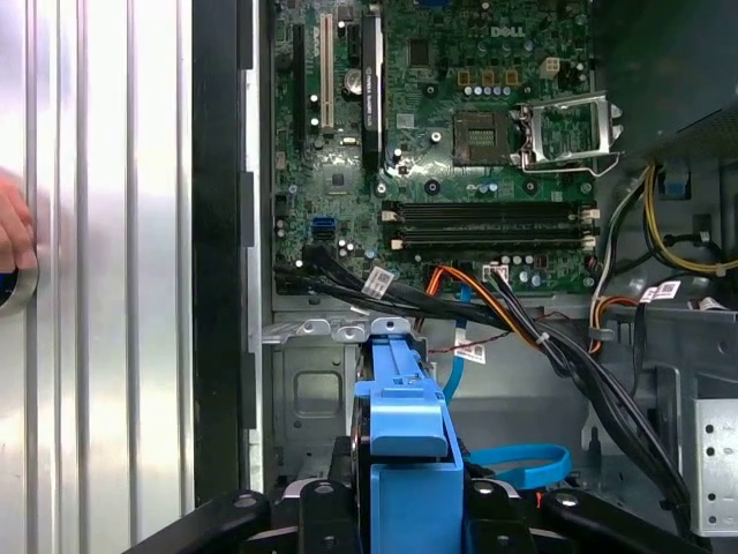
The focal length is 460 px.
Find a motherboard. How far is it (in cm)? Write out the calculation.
Location: (429, 147)
Edges: (276, 147), (605, 147)
Size in the image = 605 - 276 = 329 px
Real size ~ 24.2 cm
Depth = focal length * real size / size in the image = 460 * 24.2 / 329 = 33.8 cm
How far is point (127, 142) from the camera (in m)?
0.363
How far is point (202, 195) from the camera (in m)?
0.187
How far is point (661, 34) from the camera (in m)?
0.282
